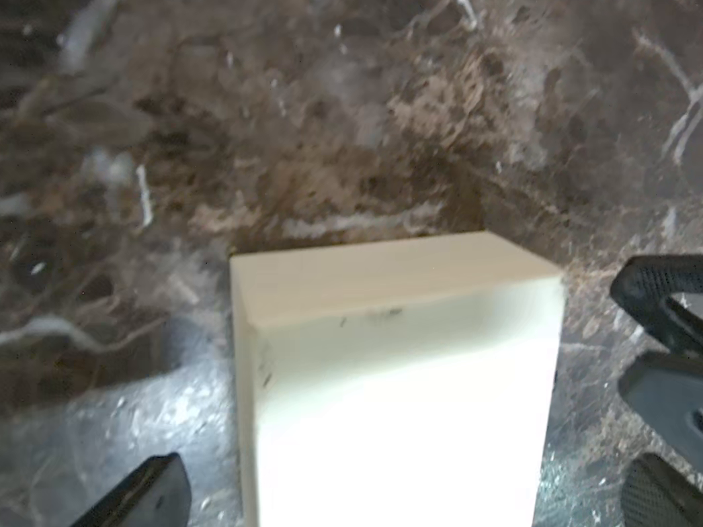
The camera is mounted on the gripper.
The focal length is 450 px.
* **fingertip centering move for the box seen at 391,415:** Left 0.002 m, then up 0.006 m.
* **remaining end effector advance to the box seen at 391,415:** 0.010 m.
